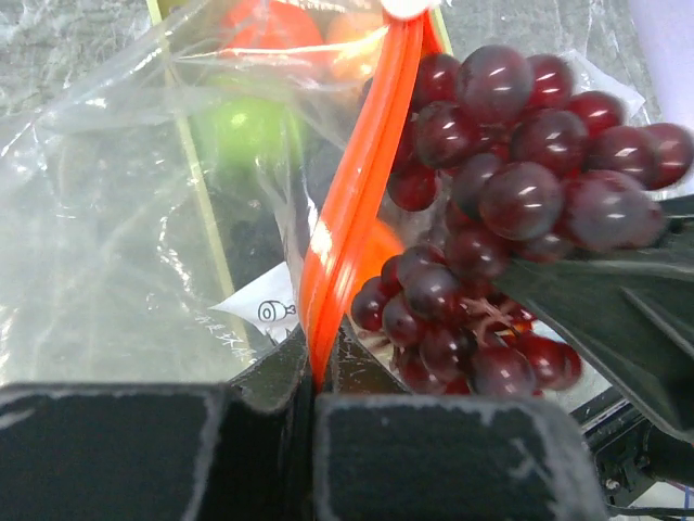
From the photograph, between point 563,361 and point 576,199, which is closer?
point 576,199

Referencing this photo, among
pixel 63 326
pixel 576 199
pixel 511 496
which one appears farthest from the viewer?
pixel 63 326

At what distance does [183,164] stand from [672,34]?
704 millimetres

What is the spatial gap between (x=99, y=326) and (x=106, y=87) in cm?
16.4

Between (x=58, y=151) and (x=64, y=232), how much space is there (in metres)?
0.05

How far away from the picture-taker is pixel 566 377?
13.6 centimetres

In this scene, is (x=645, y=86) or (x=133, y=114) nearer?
(x=133, y=114)

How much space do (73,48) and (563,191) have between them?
0.33 m

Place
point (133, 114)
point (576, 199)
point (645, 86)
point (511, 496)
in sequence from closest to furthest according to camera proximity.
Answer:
point (511, 496) < point (576, 199) < point (133, 114) < point (645, 86)

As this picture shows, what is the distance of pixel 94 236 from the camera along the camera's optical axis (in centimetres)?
27.7

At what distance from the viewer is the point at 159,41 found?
0.30 metres

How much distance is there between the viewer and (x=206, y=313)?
300mm

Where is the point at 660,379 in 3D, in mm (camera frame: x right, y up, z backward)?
(99, -36, -132)

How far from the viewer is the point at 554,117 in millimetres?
103

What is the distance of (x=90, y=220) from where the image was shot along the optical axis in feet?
0.91

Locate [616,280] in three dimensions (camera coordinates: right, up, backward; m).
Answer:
(0.074, -0.005, -0.115)

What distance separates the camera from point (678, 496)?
0.47 metres

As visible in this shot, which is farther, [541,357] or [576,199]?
[541,357]

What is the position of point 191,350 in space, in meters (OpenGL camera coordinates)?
(-0.107, -0.060, -0.292)

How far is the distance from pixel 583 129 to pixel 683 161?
0.091 ft

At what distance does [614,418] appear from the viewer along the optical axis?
1.510ft

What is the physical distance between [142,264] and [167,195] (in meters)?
0.05

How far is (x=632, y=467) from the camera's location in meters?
0.45
